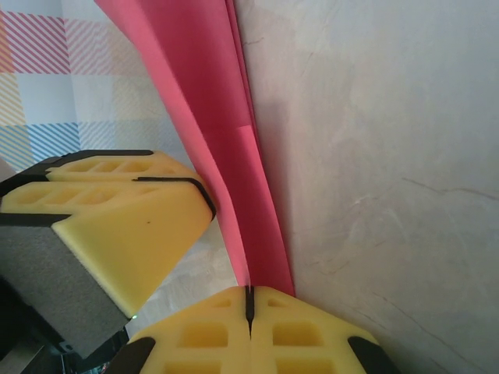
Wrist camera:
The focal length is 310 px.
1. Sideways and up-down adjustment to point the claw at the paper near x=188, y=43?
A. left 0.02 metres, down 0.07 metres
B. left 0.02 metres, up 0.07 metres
B
